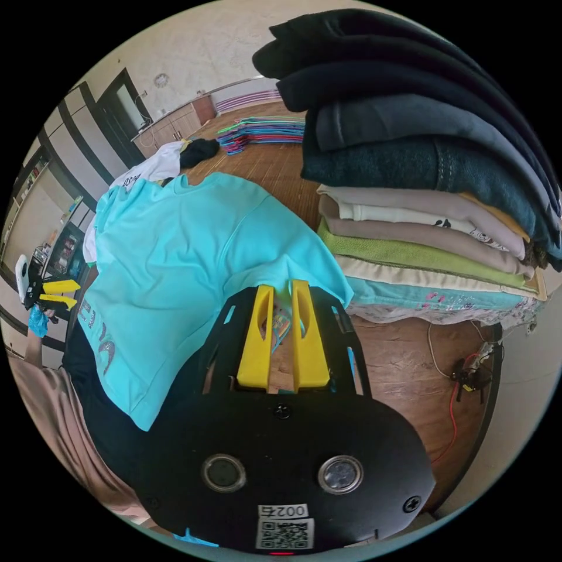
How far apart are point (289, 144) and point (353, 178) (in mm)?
588

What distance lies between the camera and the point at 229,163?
0.50 meters

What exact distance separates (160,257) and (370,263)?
0.46 meters

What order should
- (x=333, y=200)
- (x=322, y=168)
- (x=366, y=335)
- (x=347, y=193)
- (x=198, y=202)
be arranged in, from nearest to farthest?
(x=322, y=168) → (x=347, y=193) → (x=333, y=200) → (x=198, y=202) → (x=366, y=335)

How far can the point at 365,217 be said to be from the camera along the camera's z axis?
212mm

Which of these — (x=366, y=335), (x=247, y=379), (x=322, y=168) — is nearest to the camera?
(x=247, y=379)

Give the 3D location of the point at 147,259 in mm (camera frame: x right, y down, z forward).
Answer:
(-334, -61, 321)

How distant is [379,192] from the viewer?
0.526 feet

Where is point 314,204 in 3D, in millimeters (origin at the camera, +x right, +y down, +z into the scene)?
(70, -179, 340)

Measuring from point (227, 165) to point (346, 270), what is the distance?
0.56 meters

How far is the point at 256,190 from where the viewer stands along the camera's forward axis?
1.126ft

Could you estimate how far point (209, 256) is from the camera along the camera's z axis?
0.29 meters

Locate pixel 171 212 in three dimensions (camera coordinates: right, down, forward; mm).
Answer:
(-322, -208, 384)

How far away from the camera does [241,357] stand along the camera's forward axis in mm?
67

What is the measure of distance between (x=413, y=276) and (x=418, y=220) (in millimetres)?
135

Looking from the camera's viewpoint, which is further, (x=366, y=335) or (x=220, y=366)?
(x=366, y=335)

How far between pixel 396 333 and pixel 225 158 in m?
1.17

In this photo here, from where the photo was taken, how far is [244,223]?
11.67 inches

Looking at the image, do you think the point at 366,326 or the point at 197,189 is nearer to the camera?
the point at 197,189

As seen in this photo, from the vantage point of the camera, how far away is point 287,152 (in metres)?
0.47

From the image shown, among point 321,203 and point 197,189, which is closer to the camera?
point 321,203

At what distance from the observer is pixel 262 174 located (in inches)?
16.48

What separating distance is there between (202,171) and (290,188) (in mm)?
416
